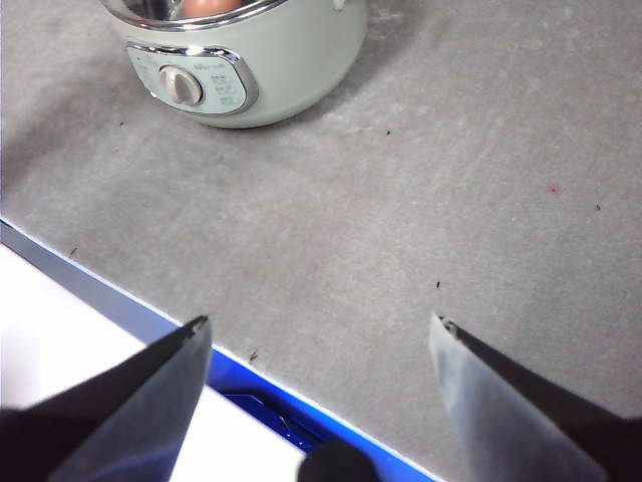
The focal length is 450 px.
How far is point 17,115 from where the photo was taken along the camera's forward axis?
53.7 centimetres

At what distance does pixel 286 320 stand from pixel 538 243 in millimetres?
214

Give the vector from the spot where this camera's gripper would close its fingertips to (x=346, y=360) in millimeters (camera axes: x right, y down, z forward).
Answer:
(13, 65, 228)

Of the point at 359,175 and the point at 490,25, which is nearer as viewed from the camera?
the point at 359,175

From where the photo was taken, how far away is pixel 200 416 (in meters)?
0.351

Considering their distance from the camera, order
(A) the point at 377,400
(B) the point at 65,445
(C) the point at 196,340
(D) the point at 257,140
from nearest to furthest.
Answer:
(B) the point at 65,445 → (C) the point at 196,340 → (A) the point at 377,400 → (D) the point at 257,140

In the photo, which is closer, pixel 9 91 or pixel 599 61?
pixel 599 61

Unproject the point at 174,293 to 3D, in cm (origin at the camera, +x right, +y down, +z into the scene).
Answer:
(-13.7, 4.8, 40.0)

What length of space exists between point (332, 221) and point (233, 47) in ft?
0.542

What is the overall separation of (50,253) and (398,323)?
34.0cm

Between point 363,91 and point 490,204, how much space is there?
0.180m

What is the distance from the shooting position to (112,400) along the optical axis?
8.2 centimetres

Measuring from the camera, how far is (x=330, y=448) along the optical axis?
329 millimetres

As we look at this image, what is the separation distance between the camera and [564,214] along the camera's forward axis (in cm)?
37.5

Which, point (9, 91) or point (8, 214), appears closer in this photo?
point (8, 214)

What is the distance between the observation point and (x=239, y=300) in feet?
1.273

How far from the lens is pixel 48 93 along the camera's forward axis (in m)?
0.545

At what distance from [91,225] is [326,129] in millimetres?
251

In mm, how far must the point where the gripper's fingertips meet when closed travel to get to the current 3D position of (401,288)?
254

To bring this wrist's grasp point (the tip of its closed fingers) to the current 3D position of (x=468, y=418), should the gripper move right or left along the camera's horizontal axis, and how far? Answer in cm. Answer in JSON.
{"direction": "right", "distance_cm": 3.3}

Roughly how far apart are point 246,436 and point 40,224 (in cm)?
30.4

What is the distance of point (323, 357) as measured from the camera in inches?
13.97

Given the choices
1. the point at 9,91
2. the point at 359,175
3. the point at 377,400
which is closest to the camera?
the point at 377,400

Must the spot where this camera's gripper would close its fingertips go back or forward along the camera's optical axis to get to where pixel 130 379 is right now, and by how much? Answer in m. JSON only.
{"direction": "back", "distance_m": 0.034}

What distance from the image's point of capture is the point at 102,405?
0.080 metres

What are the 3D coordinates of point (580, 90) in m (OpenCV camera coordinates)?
(0.236, -0.140, 0.427)

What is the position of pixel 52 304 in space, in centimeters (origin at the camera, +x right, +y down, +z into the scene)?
(-25.0, 5.9, 41.2)
